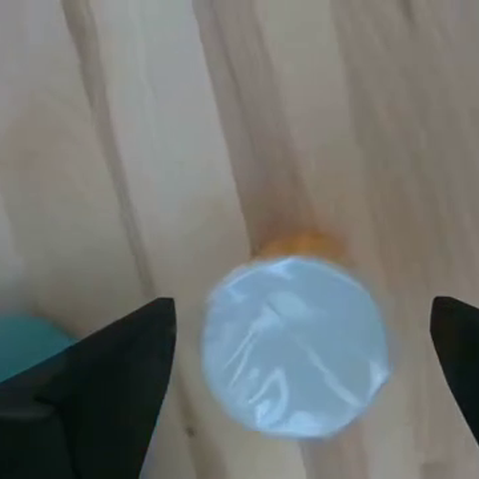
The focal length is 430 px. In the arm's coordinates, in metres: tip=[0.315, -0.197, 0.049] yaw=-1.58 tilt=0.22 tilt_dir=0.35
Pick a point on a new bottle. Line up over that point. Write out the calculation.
New bottle: at (293, 347)
Spot straight below the gripper: (306, 318)
Gap right in the picture: about -0.003 m
Gap up in the picture: about -0.004 m
Picture right, in the arm's axes = (cos(yaw), sin(yaw)) = (cos(-1.58), sin(-1.58)) = (-0.009, -1.000)
Picture up, in the arm's axes = (-sin(yaw), cos(yaw)) = (1.000, -0.009)
Move = gap right * picture right + gap up * picture up = -0.003 * (-0.009, -1.000) + (-0.004) * (1.000, -0.009) = (-0.004, 0.003) m
New position = tip + move = (0.315, -0.197) + (-0.004, 0.003) = (0.311, -0.194) m
Distance to move = sqrt((-0.004)^2 + 0.003^2) = 0.005 m
Lined up before moving (within 0.02 m)? 0.005 < 0.02, so yes
